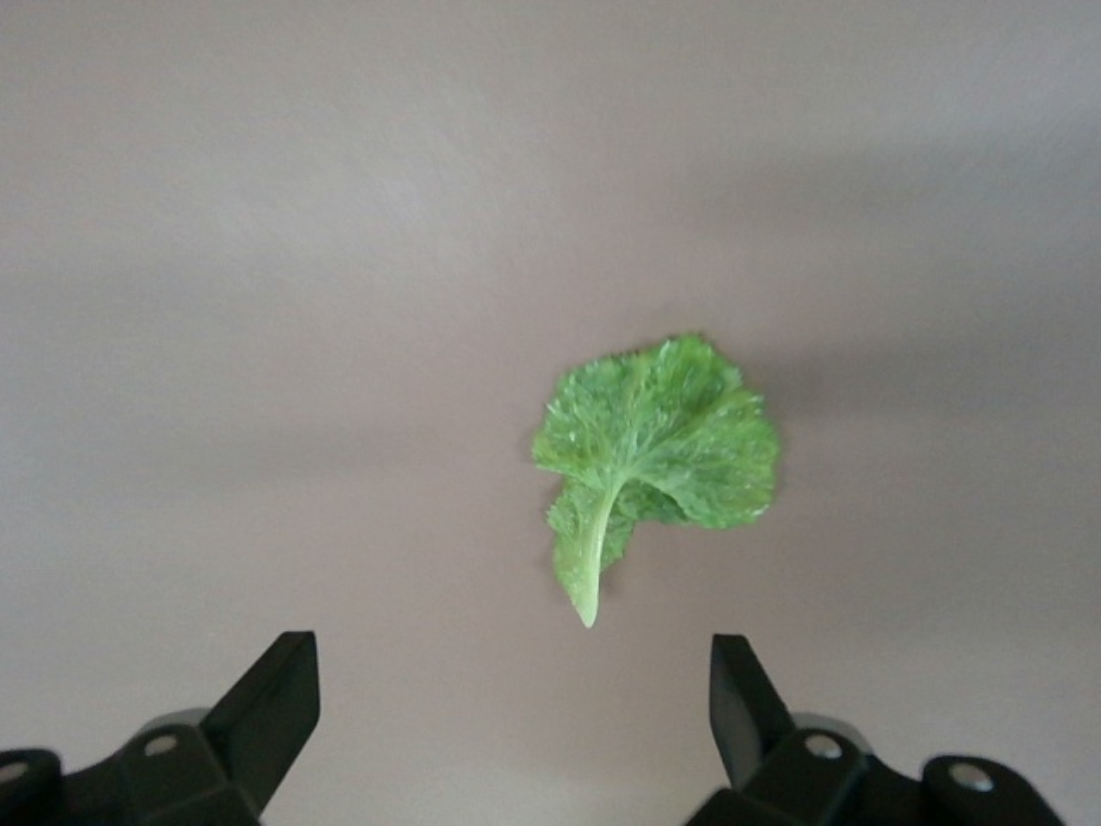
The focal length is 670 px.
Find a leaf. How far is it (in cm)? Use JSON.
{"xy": [656, 451], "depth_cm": 36.5}
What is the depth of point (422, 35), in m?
0.326
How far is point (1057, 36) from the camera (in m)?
0.300
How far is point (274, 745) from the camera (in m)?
0.129
